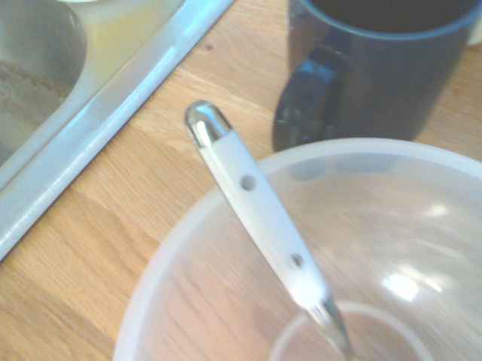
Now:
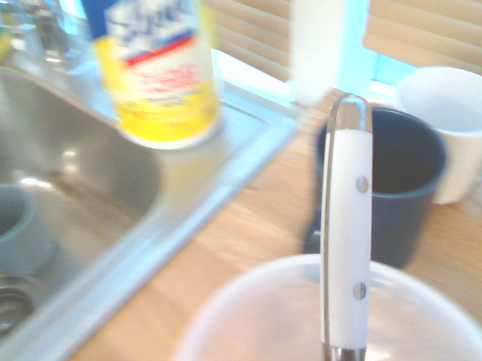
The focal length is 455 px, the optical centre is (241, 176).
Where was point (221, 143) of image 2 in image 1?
out of view
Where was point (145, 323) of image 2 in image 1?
[75, 242]
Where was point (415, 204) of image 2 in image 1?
[445, 48]
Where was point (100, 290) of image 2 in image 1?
[9, 205]
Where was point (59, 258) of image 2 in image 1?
out of view
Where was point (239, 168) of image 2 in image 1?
[187, 21]
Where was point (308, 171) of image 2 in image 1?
[281, 17]
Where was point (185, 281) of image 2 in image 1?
[124, 183]
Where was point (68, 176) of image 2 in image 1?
out of view
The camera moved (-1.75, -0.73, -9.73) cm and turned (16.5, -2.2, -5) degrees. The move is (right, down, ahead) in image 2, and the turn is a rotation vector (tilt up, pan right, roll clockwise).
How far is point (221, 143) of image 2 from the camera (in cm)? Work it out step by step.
Same point in image 1: out of view, so can't triangulate
Depth by eye ≈ 45.8 cm
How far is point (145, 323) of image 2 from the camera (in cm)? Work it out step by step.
Same point in image 1: (75, 242)
Lens distortion: small
Without the rotation = (75, 242) rotated by (-16.5, 2.2, 5) degrees = (70, 368)
Parallax in x = 70 − 145 = -75 px
Pixels from centre = 70 − 241 = -171 px
Depth = (focal length × move right − pixels from centre × move ahead) ÷ parallax = (455 × (-1.75) − (-171) × (-9.73)) ÷ (-75) = (-796.25 − 1663.83) ÷ (-75) = -2460.08 ÷ (-75) = 32.8 cm
